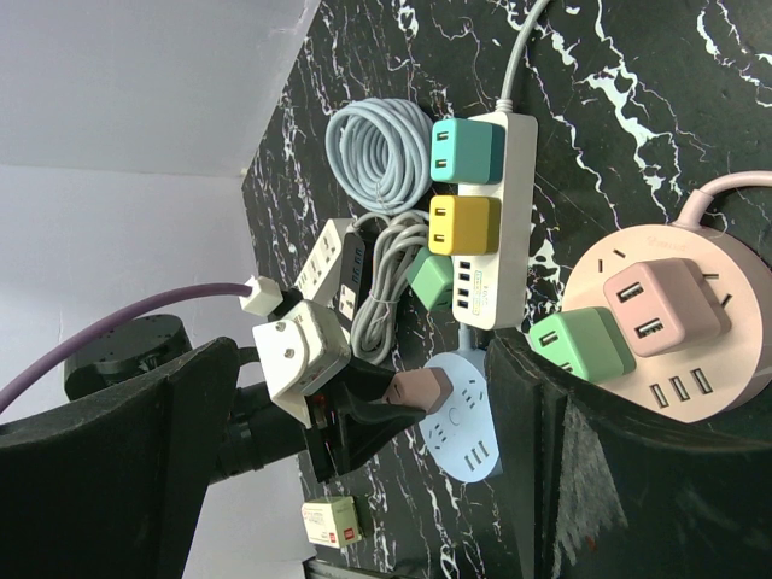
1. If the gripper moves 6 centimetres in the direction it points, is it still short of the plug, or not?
yes
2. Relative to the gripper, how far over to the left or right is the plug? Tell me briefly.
Just about 3.6 centimetres right.
